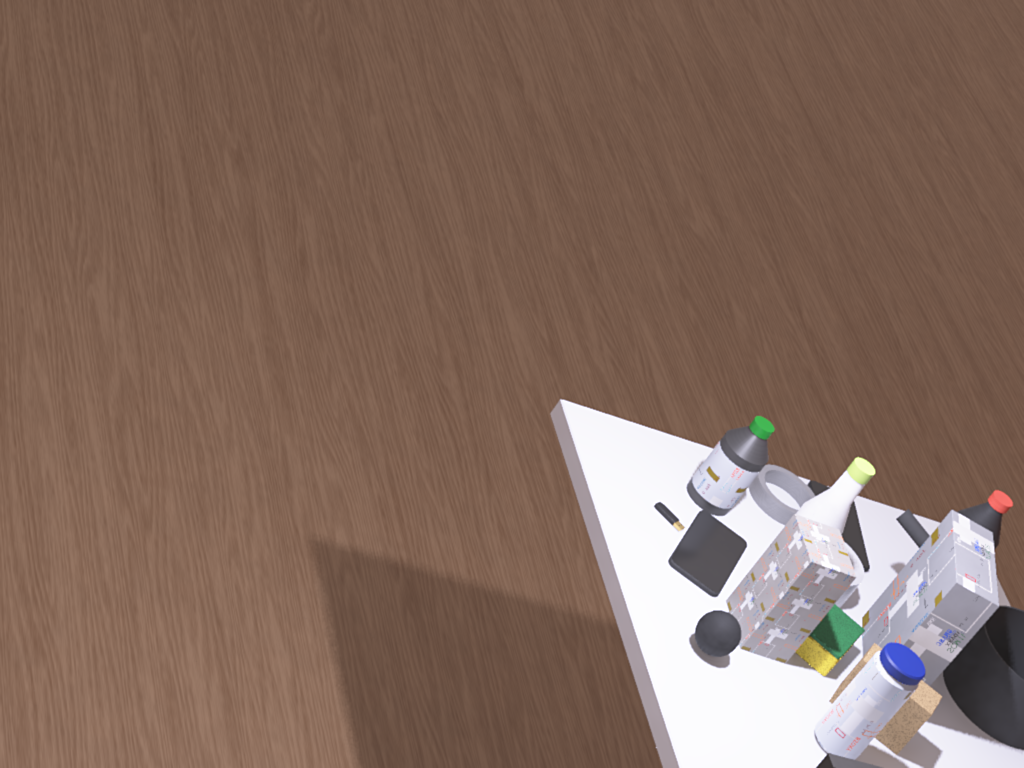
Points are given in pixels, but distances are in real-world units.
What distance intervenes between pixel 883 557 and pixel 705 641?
523 mm

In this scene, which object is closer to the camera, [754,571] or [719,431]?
[754,571]

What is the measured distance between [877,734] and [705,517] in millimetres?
369

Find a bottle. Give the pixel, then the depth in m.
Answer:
[731, 467], 3.480 m

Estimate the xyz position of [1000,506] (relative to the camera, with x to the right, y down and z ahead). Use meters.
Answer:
(0.643, 0.161, 3.546)

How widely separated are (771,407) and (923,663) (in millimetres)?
2003

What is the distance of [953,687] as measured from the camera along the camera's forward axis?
11.450 feet

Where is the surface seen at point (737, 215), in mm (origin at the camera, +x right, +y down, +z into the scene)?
(496, -371, 5928)

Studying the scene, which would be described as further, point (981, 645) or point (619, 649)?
point (619, 649)

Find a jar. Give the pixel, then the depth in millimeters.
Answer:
[870, 701], 3188 millimeters

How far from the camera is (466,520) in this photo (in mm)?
4464

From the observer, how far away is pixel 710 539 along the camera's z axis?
11.332 feet

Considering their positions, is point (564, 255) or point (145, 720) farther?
point (564, 255)

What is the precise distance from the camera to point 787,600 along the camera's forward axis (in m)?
3.269

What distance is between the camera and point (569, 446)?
11.438 ft

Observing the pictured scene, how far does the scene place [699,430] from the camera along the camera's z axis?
5.109m

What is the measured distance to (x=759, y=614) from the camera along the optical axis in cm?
329.7

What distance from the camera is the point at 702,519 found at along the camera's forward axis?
11.421 feet

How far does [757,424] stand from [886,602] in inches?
11.14
